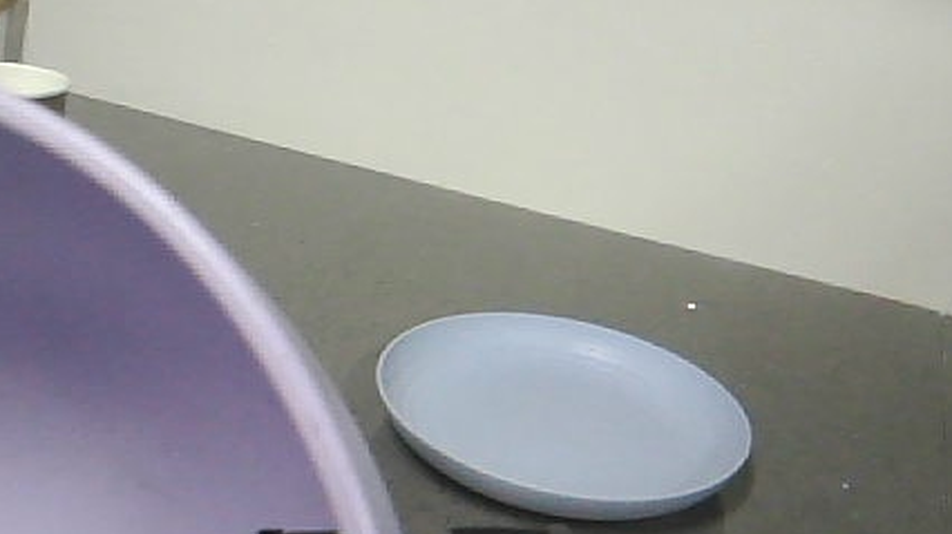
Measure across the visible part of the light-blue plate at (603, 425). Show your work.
True size ≈ 21.6 cm
Edges: (379, 381), (747, 454)
Apparent size = √((747 − 379)² + (454 − 381)²) = 375 px
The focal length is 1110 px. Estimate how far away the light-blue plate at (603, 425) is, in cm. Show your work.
Depth = focal length × true size / apparent size = 1110 × 21.6 / 375 = 63.9 cm
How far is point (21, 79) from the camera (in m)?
0.81
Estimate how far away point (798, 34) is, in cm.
94.1
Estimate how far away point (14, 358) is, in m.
0.15
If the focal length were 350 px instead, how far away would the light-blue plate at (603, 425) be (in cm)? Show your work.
Depth = focal length × true size / apparent size = 350 × 21.6 / 375 = 20.2 cm
